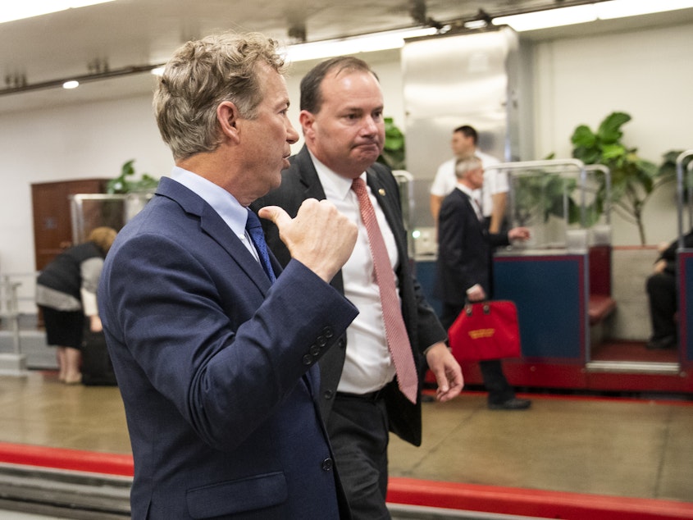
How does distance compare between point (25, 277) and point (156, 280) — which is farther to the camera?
point (25, 277)

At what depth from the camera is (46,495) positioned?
4.37 metres

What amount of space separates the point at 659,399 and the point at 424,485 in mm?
2605

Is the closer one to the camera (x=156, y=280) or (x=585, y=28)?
(x=156, y=280)

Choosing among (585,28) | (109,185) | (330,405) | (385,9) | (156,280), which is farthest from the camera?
(109,185)

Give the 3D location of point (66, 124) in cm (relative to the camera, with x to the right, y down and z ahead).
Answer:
(-481, -233, 1339)

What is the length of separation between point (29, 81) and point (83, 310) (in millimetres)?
4486

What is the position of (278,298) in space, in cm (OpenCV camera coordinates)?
(-10, 6, 116)

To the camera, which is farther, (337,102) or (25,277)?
(25,277)

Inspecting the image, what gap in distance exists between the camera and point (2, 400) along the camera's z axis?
22.8 feet

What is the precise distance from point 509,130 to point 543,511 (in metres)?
4.97

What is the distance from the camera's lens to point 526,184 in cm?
617

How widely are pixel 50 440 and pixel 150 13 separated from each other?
12.6ft

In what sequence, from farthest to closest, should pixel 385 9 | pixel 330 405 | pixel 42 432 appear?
pixel 385 9 > pixel 42 432 > pixel 330 405

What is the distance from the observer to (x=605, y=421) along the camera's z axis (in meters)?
5.13

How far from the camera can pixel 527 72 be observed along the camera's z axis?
31.5 ft

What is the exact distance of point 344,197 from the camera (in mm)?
2398

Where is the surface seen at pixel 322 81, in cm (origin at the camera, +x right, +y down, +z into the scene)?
(-7, -54, 236)

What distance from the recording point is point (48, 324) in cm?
749

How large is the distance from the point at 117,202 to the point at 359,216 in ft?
22.2

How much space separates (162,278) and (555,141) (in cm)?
916

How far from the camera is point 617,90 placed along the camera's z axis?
30.9 feet

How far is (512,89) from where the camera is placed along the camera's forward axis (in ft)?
25.9
